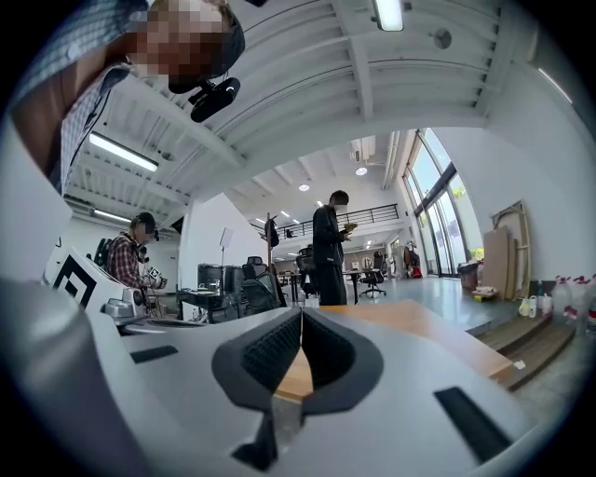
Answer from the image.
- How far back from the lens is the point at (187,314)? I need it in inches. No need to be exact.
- It's about 84 inches away.
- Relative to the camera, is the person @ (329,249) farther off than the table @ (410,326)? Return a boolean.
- true
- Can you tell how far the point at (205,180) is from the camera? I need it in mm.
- About 2458 millimetres from the camera.
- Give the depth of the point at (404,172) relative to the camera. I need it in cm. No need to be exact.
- 473 centimetres or so.
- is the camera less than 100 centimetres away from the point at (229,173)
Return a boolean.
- false
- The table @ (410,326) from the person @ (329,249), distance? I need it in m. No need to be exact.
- I get 1.05 metres.
